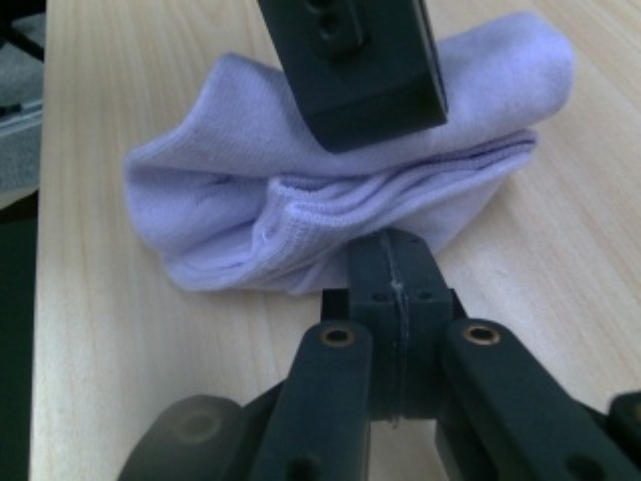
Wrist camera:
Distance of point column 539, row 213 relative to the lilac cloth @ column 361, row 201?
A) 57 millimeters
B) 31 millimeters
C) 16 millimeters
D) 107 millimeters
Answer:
A
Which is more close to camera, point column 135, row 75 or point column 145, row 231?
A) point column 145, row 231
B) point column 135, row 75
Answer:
A
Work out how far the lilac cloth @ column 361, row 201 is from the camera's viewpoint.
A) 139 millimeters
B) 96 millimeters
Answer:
B
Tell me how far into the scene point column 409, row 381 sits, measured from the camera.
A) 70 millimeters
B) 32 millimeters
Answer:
A
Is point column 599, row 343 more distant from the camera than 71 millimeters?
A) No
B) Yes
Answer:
B
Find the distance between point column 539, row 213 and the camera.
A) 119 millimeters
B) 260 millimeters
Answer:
A
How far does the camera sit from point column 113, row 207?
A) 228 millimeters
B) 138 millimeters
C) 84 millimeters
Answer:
B
